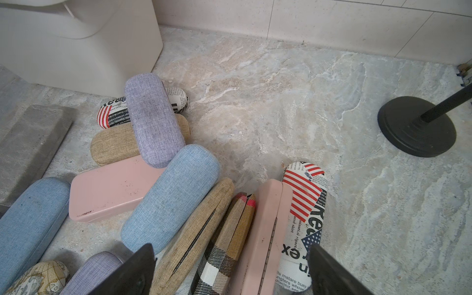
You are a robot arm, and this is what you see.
How far must I push the gripper forward so the fingertips line up with the tan case at pixel <194, 230>? Reply in plain English.
2.9 inches in the pointing direction.

Tell me how far the end effector's fingertips are from the flag-print case at pixel <303, 204>. Reply in plain English.
6.4 inches from the fingertips.

What's the remaining forward stroke to the pink case at pixel <265, 230>? Reply in plain English.
Looks like 2.6 inches.

Along the line the hand is pointing, how far ahead of the fingertips does the plaid case at pixel <224, 243> lie? Reply in plain English.
2.5 inches in the pointing direction.

teleop check: sideways distance from claw to the pink case at pixel <265, 230>? Reply in plain English.
About 1.5 inches to the right.

